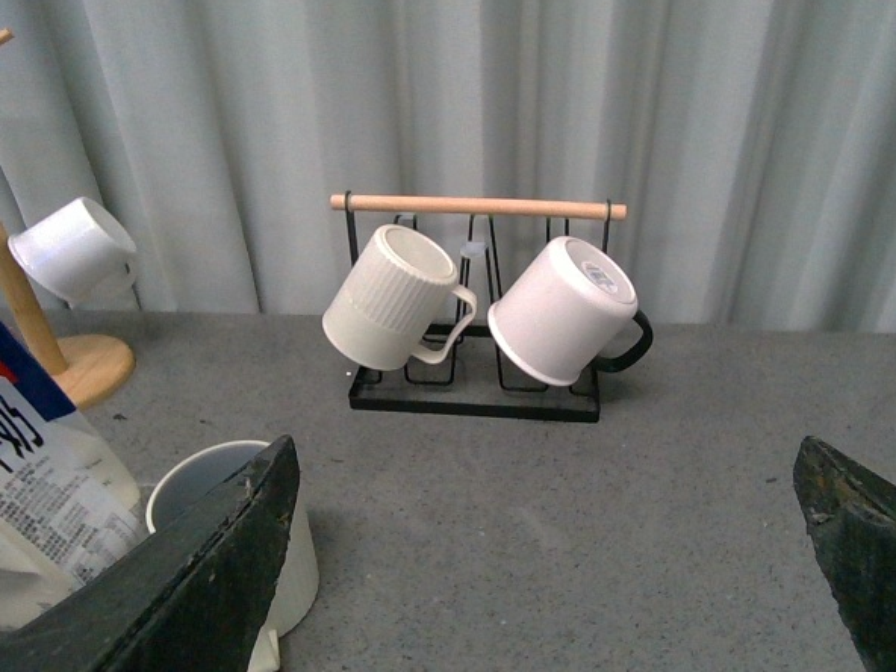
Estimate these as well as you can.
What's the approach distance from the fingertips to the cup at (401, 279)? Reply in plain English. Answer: Counting only the direction the gripper points, the cup at (401, 279) is ahead of the jaw tips by 33.4 cm.
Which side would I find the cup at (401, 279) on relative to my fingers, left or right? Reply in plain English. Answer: To grasp the cup at (401, 279), the jaws have to slide left.
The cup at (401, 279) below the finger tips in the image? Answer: No.
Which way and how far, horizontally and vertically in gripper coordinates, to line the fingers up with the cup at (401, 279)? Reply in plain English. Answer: The alignment correction needed for the cup at (401, 279) in the gripper's own frame is 7.2 cm to the left and 13.5 cm down.
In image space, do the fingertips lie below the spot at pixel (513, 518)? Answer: No.
